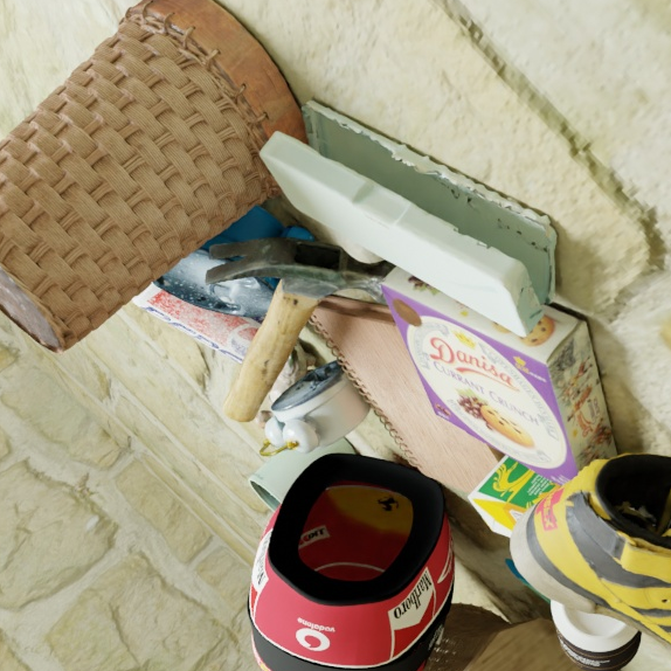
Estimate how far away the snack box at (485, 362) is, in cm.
71.2
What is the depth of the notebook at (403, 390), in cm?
89.9
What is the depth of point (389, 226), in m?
0.606
